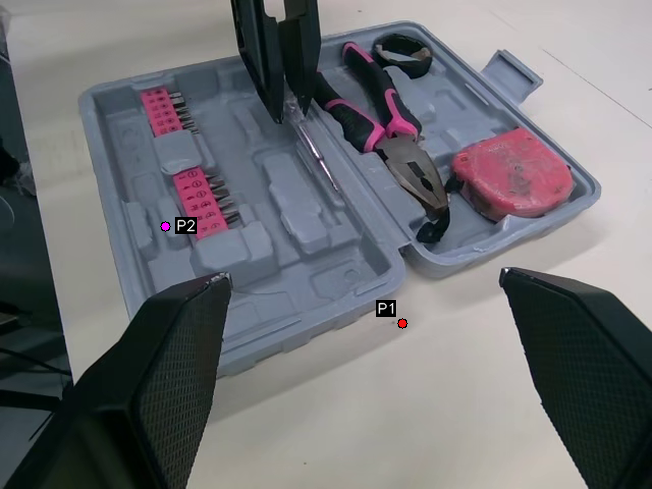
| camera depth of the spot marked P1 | 18.6 centimetres |
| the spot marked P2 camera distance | 19.3 centimetres |
